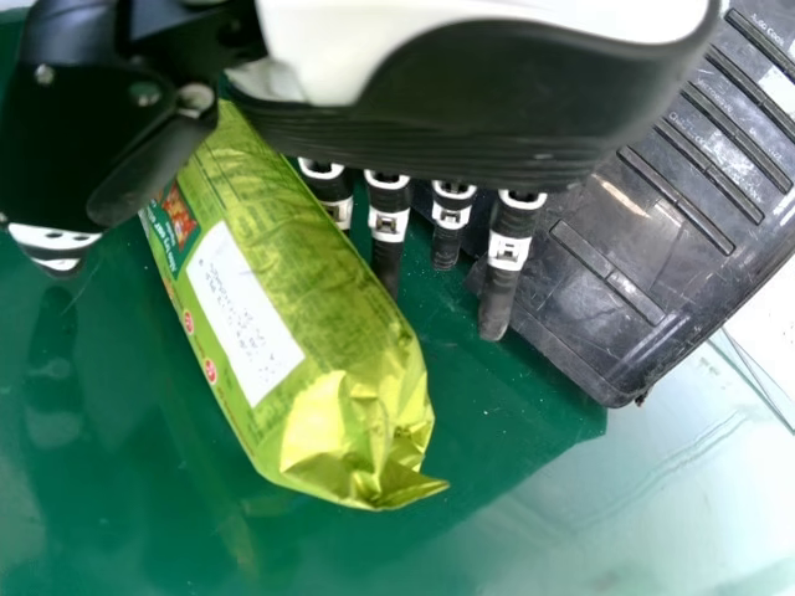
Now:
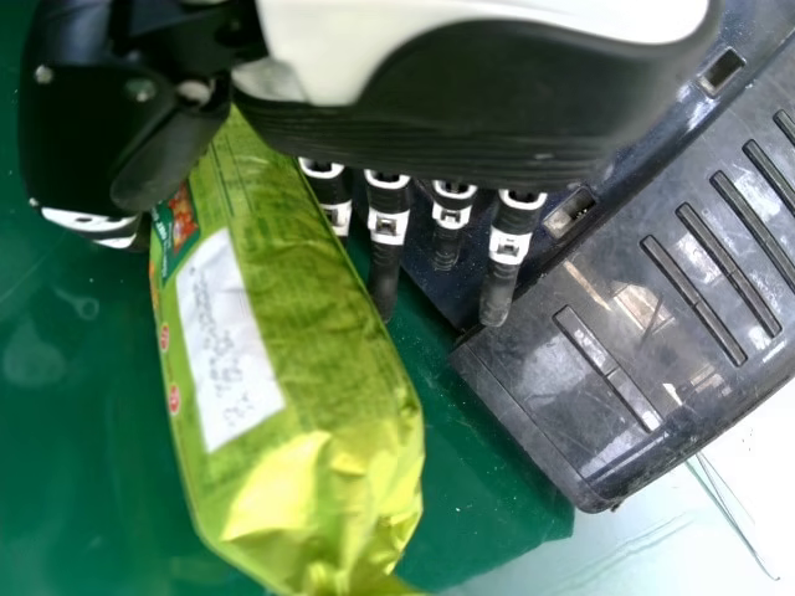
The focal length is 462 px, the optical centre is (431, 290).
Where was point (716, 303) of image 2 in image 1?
[697, 199]
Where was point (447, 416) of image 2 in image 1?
[470, 334]
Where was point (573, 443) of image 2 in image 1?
[586, 344]
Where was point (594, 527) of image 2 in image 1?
[625, 423]
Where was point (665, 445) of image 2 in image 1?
[672, 337]
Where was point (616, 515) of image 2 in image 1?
[645, 412]
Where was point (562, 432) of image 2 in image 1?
[575, 335]
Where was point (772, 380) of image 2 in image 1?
[764, 266]
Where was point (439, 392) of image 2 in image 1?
[461, 315]
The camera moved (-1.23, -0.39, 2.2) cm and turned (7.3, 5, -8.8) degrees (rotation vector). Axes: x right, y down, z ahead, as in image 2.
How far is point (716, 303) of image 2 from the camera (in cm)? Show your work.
Same point in image 1: (697, 199)
Lens distortion: too large to triangulate
Depth ≈ 15.4 cm
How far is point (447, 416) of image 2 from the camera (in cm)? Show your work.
Same point in image 1: (470, 334)
Lens distortion: small
Without the rotation = (470, 334) rotated by (-7.3, -5, 8.8) degrees = (418, 397)
Disparity in x = 418 - 447 = -29 px
Pixels from centre = 418 - 431 = -13 px
Depth = (focal length × move right - pixels from centre × move ahead) / disparity = (462 × (-1.23) - (-13) × 2.2) / (-29) = (-568.26 - (-28.6)) / (-29) = -539.66 / (-29) = 18.6 cm
